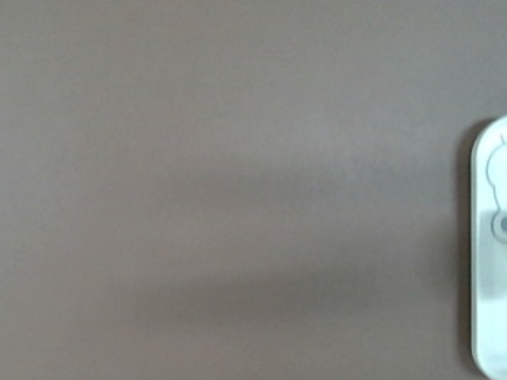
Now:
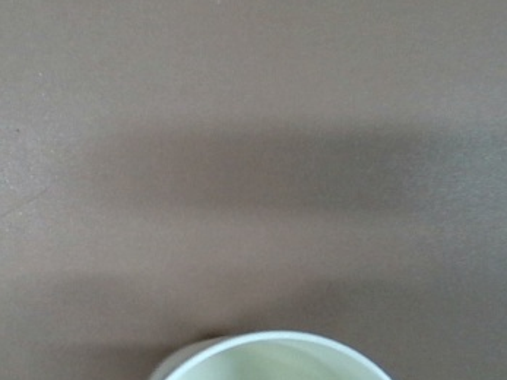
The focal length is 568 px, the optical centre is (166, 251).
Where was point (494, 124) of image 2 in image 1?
[105, 63]
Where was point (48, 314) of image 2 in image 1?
out of view
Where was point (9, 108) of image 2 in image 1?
out of view
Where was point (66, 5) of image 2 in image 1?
out of view
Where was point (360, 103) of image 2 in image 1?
[35, 56]
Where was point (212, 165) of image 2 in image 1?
out of view
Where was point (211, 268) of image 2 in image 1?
out of view
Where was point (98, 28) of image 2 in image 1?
out of view
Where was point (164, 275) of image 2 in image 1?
out of view
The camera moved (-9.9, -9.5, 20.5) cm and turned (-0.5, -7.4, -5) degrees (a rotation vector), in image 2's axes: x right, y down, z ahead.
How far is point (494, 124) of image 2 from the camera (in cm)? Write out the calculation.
Match in image 1: (105, 63)
Lens distortion: small
Corrected for the turn = (105, 63) rotated by (0.5, 7.4, 5) degrees = (195, 57)
Parallax in x = 195 - 494 = -299 px
Pixels from centre = 195 - 166 = 29 px
Depth = (focal length · move right - pixels from centre · move ahead) / parallax = (568 · (-9.9) - 29 · 20.5) / (-299) = (-5623.2 - 594.5) / (-299) = -6217.7 / (-299) = 20.8 cm
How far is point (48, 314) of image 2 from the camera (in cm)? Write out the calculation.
Match in image 1: out of view, so can't triangulate
Depth by eye ≈ 21.5 cm
